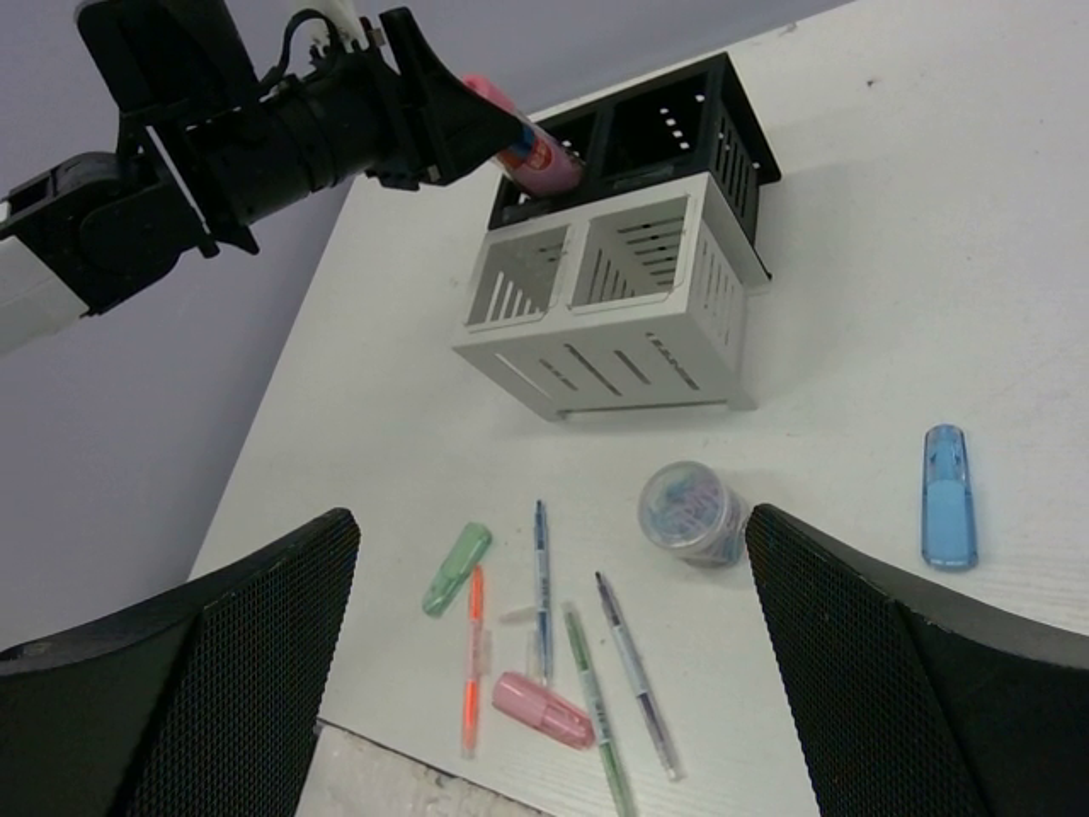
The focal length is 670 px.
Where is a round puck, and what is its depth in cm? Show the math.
Pixel: (693, 513)
Edge pixels: (673, 556), (718, 477)
Span in the image = √((718 - 673)² + (556 - 477)²) = 91 px
Physical span ≈ 5.6 cm
Distance from the camera = focal length × physical span / span in the image = 670 × 5.6 / 91 = 41.2 cm
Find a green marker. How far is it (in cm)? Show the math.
Pixel: (456, 565)
Edge pixels: (430, 614), (484, 524)
Span in the image = √((484 - 430)² + (614 - 524)²) = 105 px
Physical span ≈ 8.7 cm
Distance from the camera = focal length × physical span / span in the image = 670 × 8.7 / 105 = 55.5 cm
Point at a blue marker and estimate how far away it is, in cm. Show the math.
Pixel: (948, 494)
Edge pixels: (949, 424), (949, 569)
Span in the image = 569 - 424 = 145 px
Physical span ≈ 8.6 cm
Distance from the camera = focal length × physical span / span in the image = 670 × 8.6 / 145 = 39.7 cm
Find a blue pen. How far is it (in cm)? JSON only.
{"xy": [545, 577], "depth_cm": 51.5}
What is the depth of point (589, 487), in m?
0.531
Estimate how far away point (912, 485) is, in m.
0.400
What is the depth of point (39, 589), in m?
0.723
